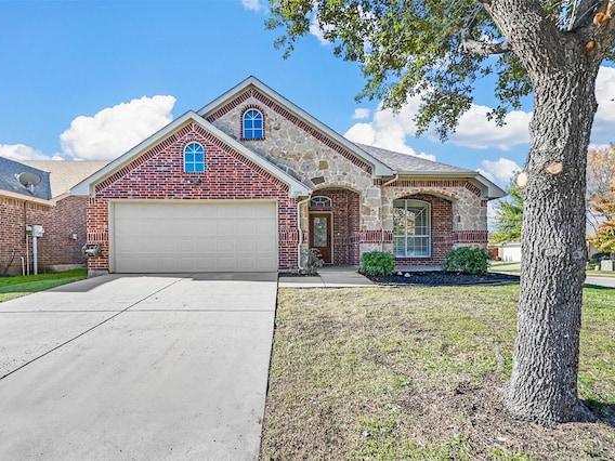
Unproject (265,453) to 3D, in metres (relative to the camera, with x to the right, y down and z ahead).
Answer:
(-0.30, 1.60, 2.66)

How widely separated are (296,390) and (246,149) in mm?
8644

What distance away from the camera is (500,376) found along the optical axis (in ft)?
12.0

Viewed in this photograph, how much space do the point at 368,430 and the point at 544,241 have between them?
2043 millimetres

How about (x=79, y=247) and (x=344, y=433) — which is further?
(x=79, y=247)

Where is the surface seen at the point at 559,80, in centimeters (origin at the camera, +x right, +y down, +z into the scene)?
(202, -120, 290)

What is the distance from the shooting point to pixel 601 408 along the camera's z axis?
3.05 m

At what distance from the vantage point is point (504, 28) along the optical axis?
126 inches

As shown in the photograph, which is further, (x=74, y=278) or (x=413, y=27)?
(x=74, y=278)

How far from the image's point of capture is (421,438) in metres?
2.70

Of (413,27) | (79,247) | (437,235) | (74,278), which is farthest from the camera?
(79,247)

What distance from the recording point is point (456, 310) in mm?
6403

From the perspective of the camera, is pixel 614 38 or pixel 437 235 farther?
pixel 437 235

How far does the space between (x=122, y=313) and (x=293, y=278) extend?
478cm

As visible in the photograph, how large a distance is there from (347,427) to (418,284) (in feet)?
24.5

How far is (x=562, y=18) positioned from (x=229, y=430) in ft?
21.0

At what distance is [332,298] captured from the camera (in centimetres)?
757

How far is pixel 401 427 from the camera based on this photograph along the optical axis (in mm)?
2849

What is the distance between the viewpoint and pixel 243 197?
11146 millimetres

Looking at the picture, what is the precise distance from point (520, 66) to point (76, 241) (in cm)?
1801

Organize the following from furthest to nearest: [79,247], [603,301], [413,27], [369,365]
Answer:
[79,247] > [603,301] > [413,27] > [369,365]

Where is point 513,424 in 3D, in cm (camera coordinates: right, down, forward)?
(162, 153, 285)

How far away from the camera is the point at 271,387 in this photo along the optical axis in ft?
12.0
